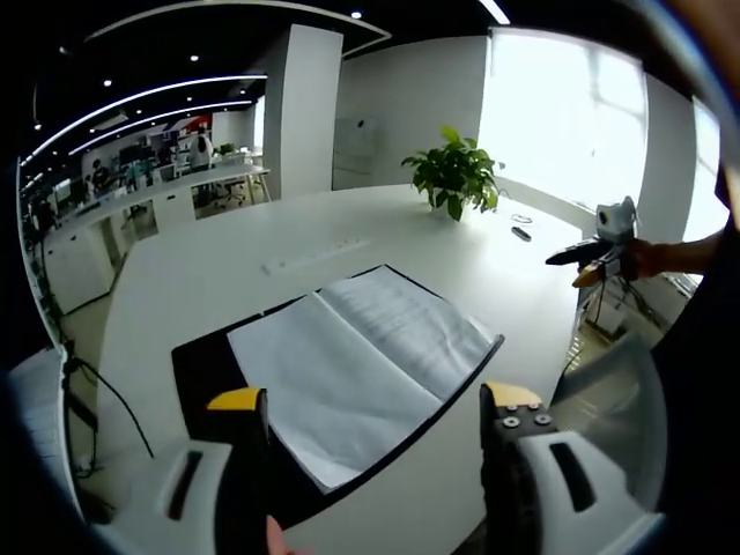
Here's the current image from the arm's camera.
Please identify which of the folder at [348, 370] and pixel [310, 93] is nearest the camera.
folder at [348, 370]
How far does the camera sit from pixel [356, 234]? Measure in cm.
72.5
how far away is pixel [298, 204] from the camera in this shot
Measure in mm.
975
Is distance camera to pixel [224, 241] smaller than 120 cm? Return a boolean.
true
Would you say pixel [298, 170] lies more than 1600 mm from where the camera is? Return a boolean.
true
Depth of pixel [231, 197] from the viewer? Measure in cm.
355.2
